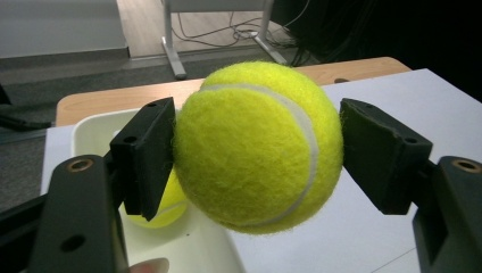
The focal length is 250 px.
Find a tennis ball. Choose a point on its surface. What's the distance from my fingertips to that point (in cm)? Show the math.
Where the fingertips would meet: at (251, 125), depth: about 10.8 cm
Tennis ball: at (258, 140), depth: about 8.3 cm
Forward = object depth - fingertip depth = 8.3 - 10.8 = -2.5 cm
Right of the fingertips: about 0.1 cm
Down from the fingertips: about 0.6 cm
Straight-line distance = sqrt(forward^2 + right^2 + down^2) = sqrt((-2.5)^2 + 0.1^2 + 0.6^2) = 2.6 cm
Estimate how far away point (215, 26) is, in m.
2.301
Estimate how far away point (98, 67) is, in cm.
157.1
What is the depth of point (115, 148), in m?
0.074
